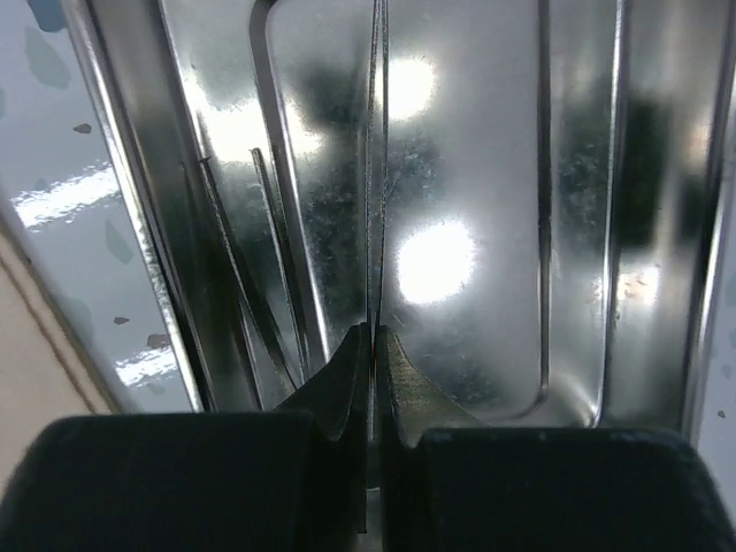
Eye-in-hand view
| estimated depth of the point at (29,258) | 15.2 cm. |
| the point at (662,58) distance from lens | 14.3 cm. |
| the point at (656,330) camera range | 16.1 cm. |
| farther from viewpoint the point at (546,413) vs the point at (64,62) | The point at (546,413). |
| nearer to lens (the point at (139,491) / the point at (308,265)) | The point at (139,491). |
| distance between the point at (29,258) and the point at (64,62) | 6.5 cm. |
